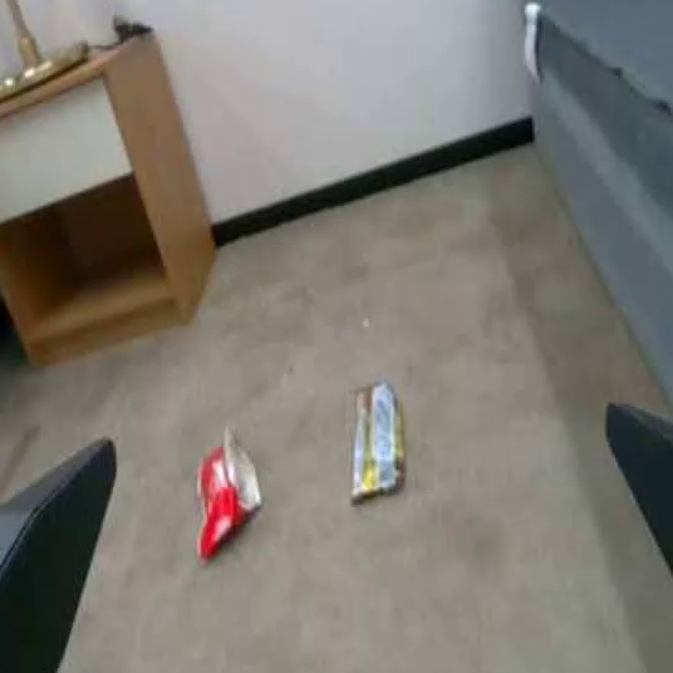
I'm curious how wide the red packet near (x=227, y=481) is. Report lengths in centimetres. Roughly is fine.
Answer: 9 centimetres
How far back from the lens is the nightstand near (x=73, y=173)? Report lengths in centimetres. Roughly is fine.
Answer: 125 centimetres
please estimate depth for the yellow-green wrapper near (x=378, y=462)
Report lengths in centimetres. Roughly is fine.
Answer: 85 centimetres
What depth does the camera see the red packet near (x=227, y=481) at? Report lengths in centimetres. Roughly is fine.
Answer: 86 centimetres
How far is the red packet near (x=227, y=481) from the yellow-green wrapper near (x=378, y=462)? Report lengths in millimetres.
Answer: 208 millimetres
